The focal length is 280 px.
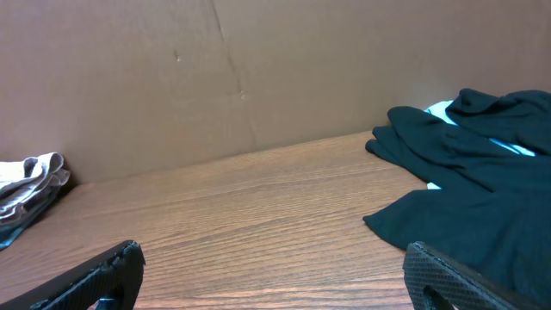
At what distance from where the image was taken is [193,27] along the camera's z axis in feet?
1.74

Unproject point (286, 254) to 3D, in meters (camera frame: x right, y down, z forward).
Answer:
(0.017, 0.125, 0.347)

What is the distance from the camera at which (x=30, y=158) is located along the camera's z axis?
2.041 feet

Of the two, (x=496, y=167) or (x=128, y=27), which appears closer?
(x=496, y=167)

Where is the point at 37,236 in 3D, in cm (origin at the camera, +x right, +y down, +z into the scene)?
(-45.7, 16.0, 53.7)

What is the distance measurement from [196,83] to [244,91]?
0.10 meters

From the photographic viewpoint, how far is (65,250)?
47.1 cm

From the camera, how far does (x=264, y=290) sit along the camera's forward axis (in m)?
0.31

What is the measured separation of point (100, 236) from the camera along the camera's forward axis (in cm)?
48.4

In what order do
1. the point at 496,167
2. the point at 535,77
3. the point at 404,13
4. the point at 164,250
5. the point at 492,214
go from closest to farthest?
the point at 492,214 < the point at 496,167 < the point at 164,250 < the point at 404,13 < the point at 535,77

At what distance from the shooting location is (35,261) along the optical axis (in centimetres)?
46.2

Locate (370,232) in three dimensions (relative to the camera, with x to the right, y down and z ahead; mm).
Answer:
(121, 98, 344)

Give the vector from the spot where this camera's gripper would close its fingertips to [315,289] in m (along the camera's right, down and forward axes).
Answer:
(0.045, 0.108, 0.197)

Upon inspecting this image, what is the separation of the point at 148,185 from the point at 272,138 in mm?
300

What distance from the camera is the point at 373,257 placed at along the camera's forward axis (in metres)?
0.31

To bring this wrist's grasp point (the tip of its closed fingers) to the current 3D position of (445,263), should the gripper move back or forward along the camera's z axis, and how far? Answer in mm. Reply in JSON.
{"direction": "back", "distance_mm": 20}

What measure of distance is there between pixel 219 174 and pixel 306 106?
0.774ft

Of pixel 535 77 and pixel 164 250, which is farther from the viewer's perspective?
pixel 535 77

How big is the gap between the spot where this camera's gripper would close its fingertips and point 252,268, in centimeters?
26.7

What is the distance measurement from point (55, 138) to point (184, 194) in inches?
14.92

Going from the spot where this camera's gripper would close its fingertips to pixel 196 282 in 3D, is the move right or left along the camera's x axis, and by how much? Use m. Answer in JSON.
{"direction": "left", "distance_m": 0.093}

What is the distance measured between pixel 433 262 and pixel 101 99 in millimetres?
691

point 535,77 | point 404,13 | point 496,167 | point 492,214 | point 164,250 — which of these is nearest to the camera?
point 492,214

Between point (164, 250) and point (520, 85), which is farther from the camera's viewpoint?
point (520, 85)

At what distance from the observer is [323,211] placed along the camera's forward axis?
404 mm

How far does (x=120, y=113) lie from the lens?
62.1 cm

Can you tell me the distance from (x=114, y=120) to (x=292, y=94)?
0.40m
